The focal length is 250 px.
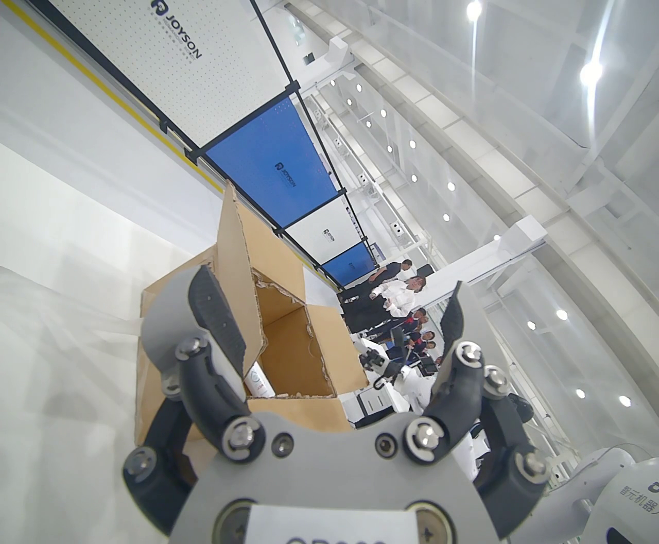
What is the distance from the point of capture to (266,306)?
22.49 inches

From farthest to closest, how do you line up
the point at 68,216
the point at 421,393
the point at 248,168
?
the point at 248,168
the point at 421,393
the point at 68,216

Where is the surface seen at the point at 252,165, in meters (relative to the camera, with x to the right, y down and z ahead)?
(-0.898, -1.173, 2.651)

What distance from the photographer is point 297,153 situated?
2767 millimetres

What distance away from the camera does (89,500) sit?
21.6 cm

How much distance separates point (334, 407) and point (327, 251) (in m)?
4.359

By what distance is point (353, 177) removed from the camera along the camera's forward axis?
20.838 feet

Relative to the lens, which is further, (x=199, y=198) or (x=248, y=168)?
(x=248, y=168)

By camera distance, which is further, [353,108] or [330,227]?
[353,108]

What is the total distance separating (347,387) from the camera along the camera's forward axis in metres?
0.554

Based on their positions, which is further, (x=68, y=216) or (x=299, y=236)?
(x=299, y=236)

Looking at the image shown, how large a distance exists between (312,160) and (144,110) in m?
1.654

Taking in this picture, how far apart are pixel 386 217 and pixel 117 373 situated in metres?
6.631

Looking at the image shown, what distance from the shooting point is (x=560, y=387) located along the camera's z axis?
192.91 inches

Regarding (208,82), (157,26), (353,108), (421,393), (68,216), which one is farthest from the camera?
(353,108)

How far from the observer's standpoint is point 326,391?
1.684 ft

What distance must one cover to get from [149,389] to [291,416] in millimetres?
192

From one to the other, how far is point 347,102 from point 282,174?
5.262m

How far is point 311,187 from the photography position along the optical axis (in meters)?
3.284

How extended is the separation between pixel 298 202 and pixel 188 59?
1920mm

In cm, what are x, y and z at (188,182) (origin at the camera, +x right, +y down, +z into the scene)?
(-123.9, -76.1, 203.5)

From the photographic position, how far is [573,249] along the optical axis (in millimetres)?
3477

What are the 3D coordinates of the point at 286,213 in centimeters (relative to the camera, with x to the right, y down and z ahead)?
(-67.7, -84.8, 350.0)
